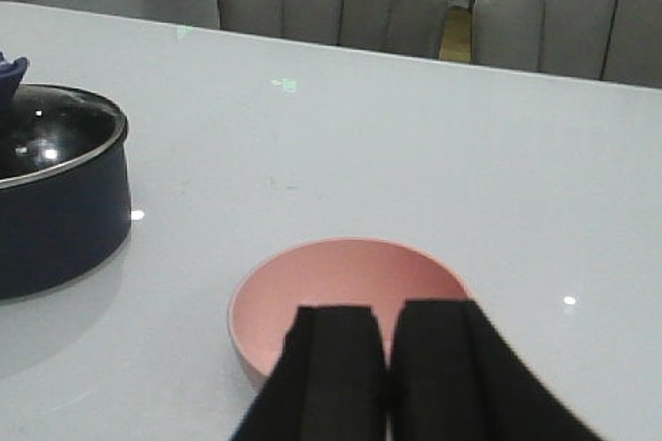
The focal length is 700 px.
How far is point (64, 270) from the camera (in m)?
0.479
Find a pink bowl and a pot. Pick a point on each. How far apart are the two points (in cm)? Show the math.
Pink bowl: at (354, 271), depth ≈ 44.9 cm
Pot: at (24, 197), depth ≈ 43.7 cm
Gap across the image ≈ 20.9 cm
Depth gap = 44.9 − 43.7 = 1.2 cm
Total distance = √(gap across the image² + depth gap²) = √(20.9² + 1.2²) = 20.9 cm
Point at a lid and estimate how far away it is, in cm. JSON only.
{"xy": [50, 129], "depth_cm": 48.7}
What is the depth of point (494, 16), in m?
1.229
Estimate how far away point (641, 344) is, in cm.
45.6
